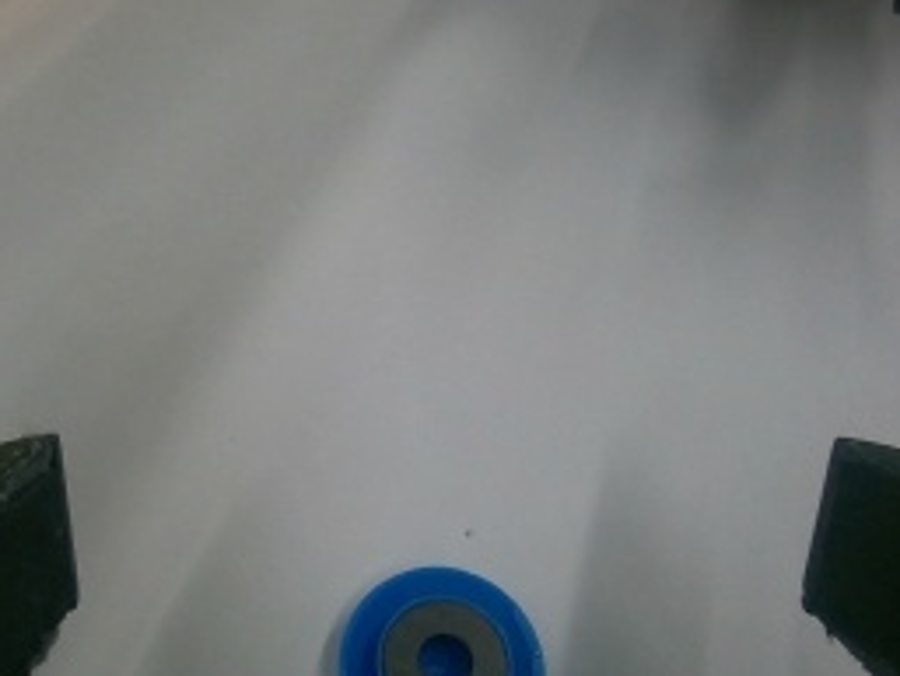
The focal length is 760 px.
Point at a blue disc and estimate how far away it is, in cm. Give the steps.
Pixel: (439, 649)
Edges: (341, 672), (544, 672)
Apparent size = 544 - 341 = 203 px
Actual size ≈ 2.9 cm
Distance from the camera = focal length × actual size / apparent size = 760 × 2.9 / 203 = 10.9 cm
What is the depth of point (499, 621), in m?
0.111
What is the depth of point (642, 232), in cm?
17.3
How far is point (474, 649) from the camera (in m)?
0.109
